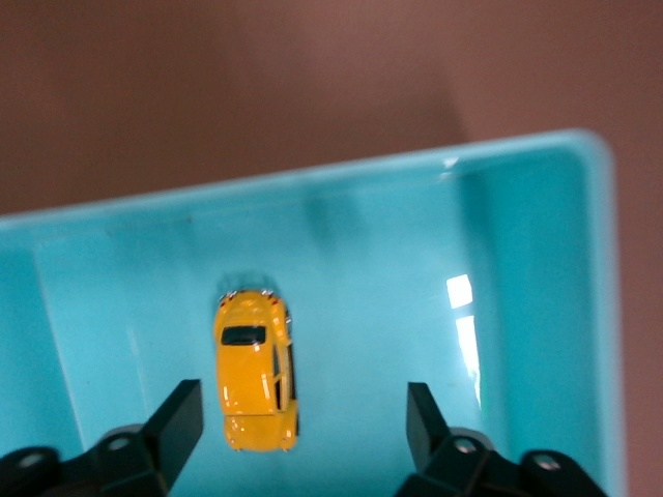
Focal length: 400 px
1. how far forward along the tool axis is the yellow beetle car relative to the finger tips
6.6 cm.
2. Give me the side offset to the yellow beetle car, measured from the fingertips.
3.3 cm to the left.
